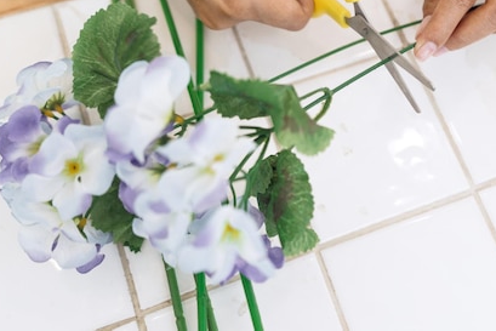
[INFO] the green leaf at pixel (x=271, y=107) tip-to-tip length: 2.8 inches
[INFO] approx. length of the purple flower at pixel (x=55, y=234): 2.9 inches
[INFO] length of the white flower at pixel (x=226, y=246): 2.4 inches
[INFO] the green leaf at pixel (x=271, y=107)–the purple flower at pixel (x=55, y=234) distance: 6.4 inches
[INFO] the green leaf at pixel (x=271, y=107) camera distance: 22.3 inches
